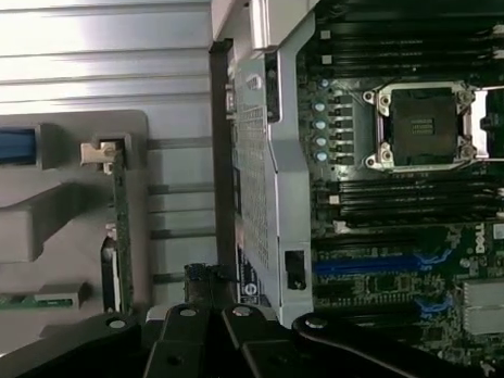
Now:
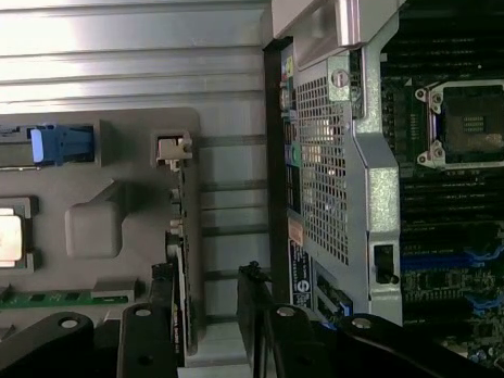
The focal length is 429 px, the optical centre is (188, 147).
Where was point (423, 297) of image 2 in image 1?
[372, 300]
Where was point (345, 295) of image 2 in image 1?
[267, 300]
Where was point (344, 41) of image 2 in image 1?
[258, 44]
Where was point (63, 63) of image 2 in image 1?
[11, 65]
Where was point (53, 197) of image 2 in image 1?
[0, 199]
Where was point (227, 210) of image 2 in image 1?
[178, 212]
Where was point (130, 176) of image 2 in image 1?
[78, 179]
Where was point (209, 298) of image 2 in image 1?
[158, 300]
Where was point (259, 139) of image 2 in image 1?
[209, 141]
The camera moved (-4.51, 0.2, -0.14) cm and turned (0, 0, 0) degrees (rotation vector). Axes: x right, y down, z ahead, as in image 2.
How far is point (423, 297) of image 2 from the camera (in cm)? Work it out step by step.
Match in image 1: (372, 300)
Lens distortion: small
Corrected for the turn = (372, 300) rotated by (0, 0, 0) degrees = (372, 300)
Shift in x = 372 - 423 = -51 px
Pixels from centre = 372 - 188 = 184 px
Depth = (focal length * move right - pixels from centre * move ahead) / shift = (429 * (-4.51) - 184 * (-0.14)) / (-51) = (-1934.79 - (-25.76)) / (-51) = -1909.03 / (-51) = 37.4 cm
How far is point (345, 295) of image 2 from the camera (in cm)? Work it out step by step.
Match in image 1: (267, 300)
Lens distortion: small
Corrected for the turn = (267, 300) rotated by (0, 0, 0) degrees = (267, 300)
Shift in x = 267 - 345 = -78 px
Pixels from centre = 267 - 188 = 79 px
Depth = (focal length * move right - pixels from centre * move ahead) / shift = (429 * (-4.51) - 79 * (-0.14)) / (-78) = (-1934.79 - (-11.06)) / (-78) = -1923.73 / (-78) = 24.7 cm
